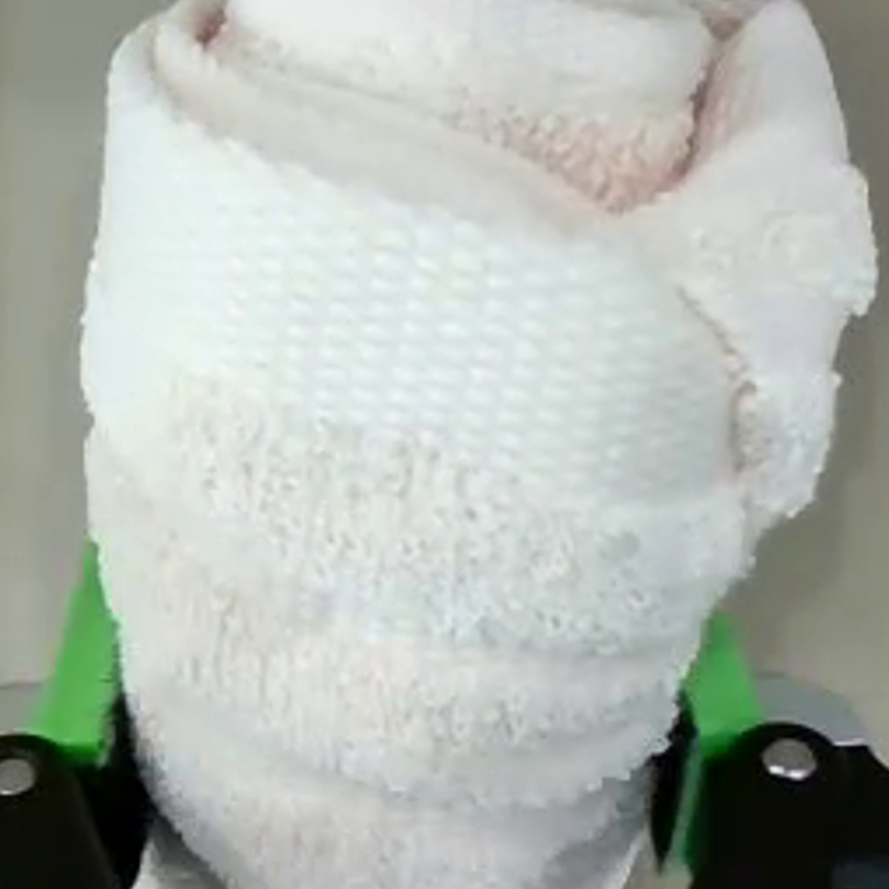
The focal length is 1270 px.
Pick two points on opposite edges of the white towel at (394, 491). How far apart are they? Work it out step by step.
Real span ≈ 6.2 cm
Edges: (92, 491), (810, 491)
Span in pixels = 810 - 92 = 718 px
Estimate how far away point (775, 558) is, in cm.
16.3
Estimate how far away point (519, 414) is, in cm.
9.2
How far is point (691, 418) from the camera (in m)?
0.094
